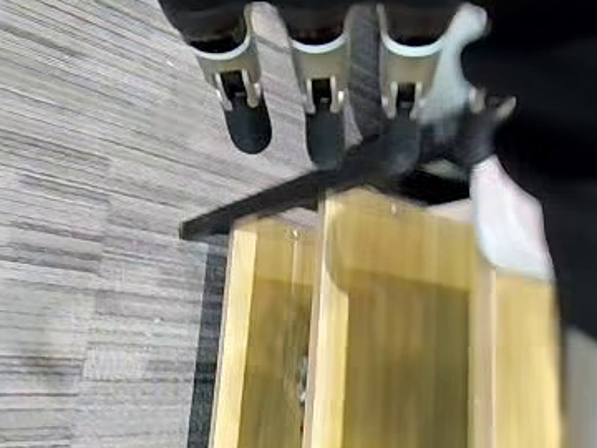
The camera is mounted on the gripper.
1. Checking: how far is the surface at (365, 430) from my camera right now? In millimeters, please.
496 mm
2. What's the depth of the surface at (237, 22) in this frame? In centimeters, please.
12.9 cm
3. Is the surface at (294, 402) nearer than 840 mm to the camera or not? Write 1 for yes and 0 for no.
1
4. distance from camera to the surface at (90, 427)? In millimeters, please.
653 mm
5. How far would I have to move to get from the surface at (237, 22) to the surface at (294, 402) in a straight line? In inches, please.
23.7 in
